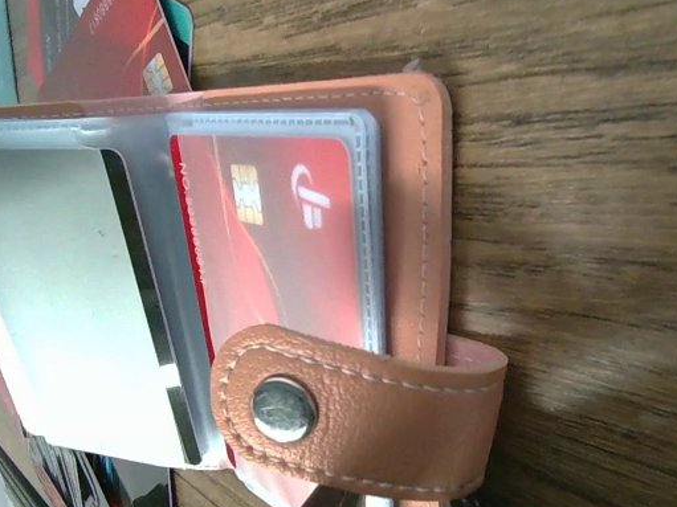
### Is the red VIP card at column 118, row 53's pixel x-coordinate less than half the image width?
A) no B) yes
B

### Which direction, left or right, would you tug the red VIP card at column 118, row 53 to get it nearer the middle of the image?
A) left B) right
B

